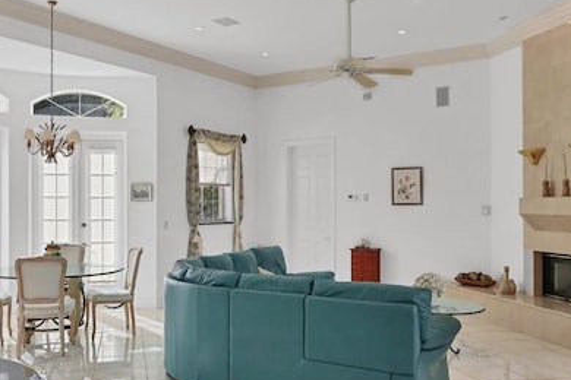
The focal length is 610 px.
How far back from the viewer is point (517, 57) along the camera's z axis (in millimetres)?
7504

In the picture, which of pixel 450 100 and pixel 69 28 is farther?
pixel 450 100

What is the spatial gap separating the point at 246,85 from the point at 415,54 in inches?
103

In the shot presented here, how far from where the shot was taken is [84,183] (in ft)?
26.8

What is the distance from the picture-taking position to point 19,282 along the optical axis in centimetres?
536

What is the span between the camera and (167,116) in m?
8.03

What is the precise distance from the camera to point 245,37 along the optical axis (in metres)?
7.43

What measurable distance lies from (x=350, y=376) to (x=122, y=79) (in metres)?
5.69

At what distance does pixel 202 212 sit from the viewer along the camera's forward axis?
880 cm

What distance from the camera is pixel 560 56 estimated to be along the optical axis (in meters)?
6.79

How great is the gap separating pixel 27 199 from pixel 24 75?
162cm

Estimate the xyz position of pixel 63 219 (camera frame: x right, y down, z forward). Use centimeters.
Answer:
(-300, 41, 799)

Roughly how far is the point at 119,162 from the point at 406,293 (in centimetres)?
544

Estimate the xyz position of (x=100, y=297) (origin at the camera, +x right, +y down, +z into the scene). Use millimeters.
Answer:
(-1945, 1130, 6218)

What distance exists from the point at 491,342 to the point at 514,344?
0.22 m

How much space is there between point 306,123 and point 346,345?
5.67 metres

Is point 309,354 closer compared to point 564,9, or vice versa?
point 309,354

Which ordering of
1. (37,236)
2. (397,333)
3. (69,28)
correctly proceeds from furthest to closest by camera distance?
(37,236) > (69,28) > (397,333)

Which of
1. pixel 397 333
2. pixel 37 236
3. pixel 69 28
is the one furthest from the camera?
pixel 37 236

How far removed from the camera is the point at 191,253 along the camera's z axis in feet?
27.2

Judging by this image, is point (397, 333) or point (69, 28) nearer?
point (397, 333)

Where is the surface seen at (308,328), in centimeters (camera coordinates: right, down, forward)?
(15, 93, 411)

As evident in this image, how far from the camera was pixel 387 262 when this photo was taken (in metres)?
8.63
